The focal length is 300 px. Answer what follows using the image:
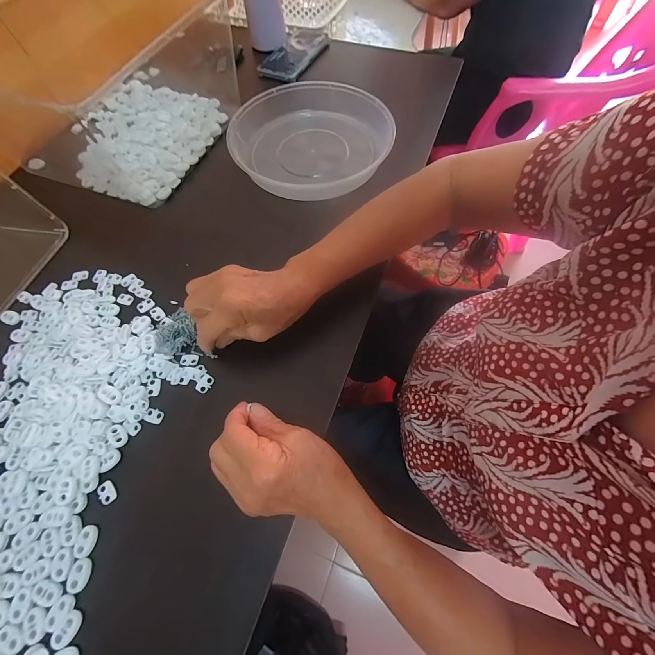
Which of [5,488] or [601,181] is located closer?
[601,181]

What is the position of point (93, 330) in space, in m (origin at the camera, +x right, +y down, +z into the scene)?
(-0.260, 0.003, 0.332)

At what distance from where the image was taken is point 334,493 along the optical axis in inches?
8.82

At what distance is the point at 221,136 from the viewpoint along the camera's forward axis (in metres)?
0.487

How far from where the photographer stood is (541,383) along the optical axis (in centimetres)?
21.6

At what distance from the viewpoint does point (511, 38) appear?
971 millimetres

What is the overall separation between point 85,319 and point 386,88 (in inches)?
29.47

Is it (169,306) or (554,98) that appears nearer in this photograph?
(169,306)

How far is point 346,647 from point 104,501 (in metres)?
0.847

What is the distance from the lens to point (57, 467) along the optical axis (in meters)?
0.269

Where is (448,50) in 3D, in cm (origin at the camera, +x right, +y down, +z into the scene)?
(40.6, -92.6, 99.9)

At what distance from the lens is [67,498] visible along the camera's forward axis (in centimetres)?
26.0

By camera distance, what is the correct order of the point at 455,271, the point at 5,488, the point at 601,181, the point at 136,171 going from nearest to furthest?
1. the point at 601,181
2. the point at 5,488
3. the point at 136,171
4. the point at 455,271

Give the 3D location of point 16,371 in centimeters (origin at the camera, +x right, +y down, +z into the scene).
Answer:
(-33.4, 4.8, 32.1)

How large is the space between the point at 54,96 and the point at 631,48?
1435 millimetres

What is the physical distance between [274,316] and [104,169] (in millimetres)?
411

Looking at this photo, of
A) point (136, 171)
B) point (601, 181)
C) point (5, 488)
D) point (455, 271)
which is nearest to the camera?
point (601, 181)

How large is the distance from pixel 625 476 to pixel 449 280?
1.999 ft

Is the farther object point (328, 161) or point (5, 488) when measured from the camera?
point (328, 161)

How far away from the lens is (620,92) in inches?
27.33

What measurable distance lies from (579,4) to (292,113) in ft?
3.732

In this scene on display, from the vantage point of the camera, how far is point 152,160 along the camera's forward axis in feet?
1.465

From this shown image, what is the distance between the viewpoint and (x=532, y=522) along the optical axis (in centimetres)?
21.2
